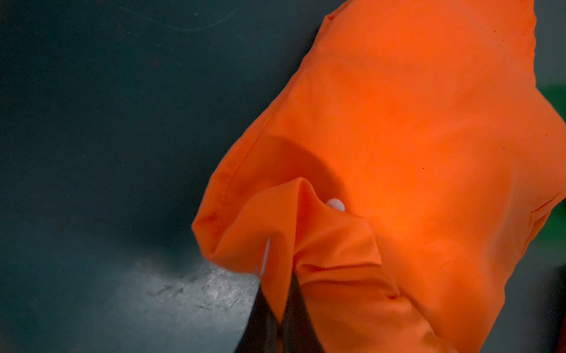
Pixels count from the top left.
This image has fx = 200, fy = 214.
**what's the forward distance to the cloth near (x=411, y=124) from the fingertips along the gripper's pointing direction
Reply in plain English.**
0.085 meters from the fingertips.

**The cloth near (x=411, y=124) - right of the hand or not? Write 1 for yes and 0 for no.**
1

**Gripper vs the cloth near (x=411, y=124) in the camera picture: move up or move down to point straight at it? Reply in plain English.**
Move the hand up.

